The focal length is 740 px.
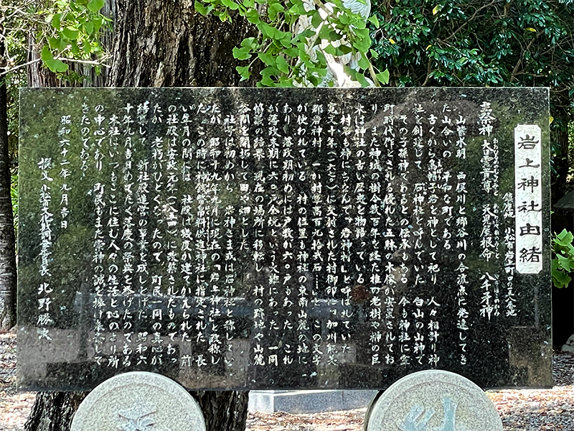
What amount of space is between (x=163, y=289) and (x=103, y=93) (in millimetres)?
879

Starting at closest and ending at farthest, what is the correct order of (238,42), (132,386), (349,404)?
(132,386)
(238,42)
(349,404)

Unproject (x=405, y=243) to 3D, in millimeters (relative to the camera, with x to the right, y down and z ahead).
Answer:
(505, 120, 3139)

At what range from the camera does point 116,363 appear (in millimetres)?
3117

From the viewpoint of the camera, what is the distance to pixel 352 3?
583 cm

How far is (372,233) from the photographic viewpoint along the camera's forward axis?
10.3 feet

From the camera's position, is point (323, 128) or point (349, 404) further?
point (349, 404)

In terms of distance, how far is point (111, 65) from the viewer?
13.1 ft

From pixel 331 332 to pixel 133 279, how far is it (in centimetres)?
87

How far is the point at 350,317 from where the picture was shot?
3133mm

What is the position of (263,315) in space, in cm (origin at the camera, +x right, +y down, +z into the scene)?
(-10, 43, 314)

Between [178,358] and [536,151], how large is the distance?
1.76 m

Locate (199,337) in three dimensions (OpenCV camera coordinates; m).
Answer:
(-0.37, 0.52, 3.14)

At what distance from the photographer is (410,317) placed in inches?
124

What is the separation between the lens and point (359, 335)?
10.3 feet

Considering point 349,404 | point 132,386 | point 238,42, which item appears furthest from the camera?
point 349,404

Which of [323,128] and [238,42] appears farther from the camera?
[238,42]

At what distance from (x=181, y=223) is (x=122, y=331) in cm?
52

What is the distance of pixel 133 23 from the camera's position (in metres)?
3.83

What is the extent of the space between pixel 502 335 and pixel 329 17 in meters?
1.67

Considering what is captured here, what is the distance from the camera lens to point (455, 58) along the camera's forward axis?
877cm

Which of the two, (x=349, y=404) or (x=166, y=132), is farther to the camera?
(x=349, y=404)

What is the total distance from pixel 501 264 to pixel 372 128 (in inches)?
31.5
